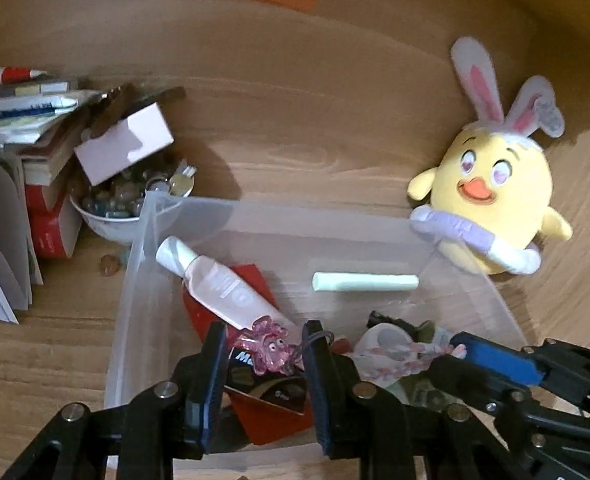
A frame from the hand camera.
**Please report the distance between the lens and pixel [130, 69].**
8.7 in

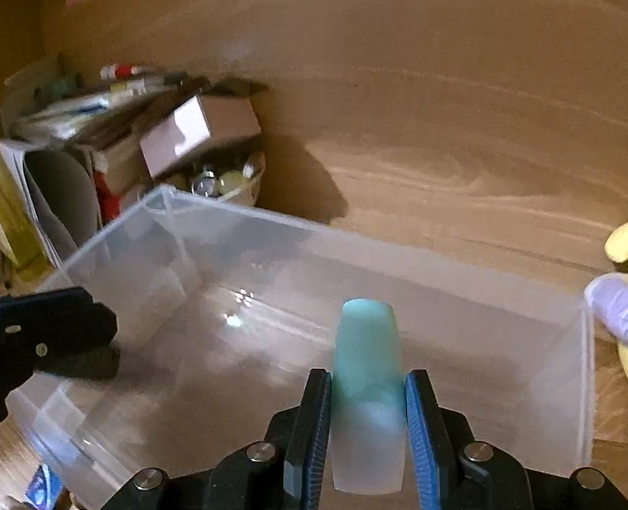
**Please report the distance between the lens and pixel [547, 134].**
8.3 in

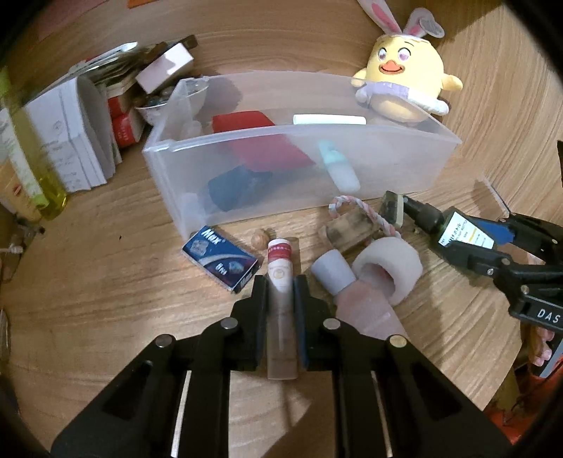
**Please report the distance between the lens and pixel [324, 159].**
5.2 in

